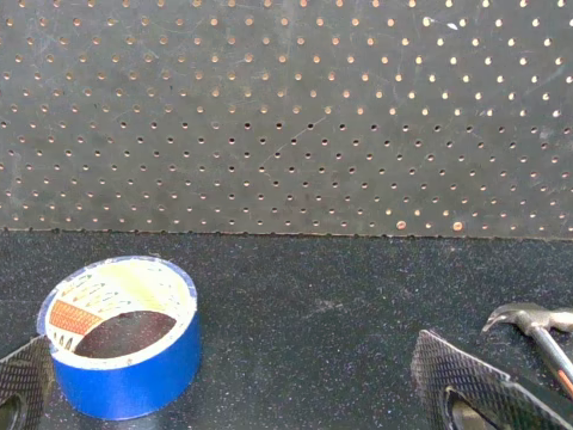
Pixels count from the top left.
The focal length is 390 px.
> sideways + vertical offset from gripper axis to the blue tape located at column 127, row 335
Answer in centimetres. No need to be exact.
8 centimeters to the left; 13 centimeters down.
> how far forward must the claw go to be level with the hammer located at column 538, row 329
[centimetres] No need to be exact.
Roughly 12 centimeters.
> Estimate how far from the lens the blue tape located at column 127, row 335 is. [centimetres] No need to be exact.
Roughly 27 centimeters.
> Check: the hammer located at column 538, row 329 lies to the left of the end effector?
No.
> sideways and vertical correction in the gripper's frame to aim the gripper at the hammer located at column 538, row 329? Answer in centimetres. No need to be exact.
20 centimeters to the right; 11 centimeters down.
